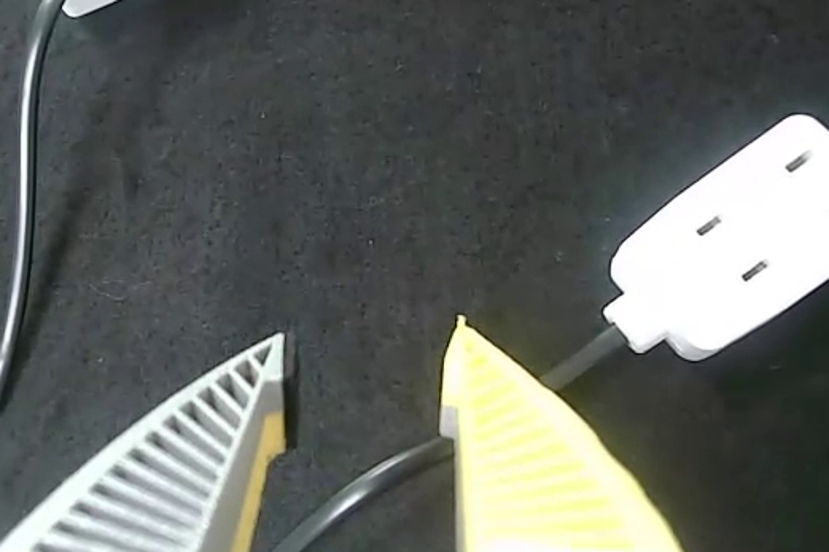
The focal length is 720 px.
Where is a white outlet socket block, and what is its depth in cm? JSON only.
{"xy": [748, 236], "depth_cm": 13.0}
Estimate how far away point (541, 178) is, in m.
0.156
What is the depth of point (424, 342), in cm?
15.1
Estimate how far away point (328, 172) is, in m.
0.168
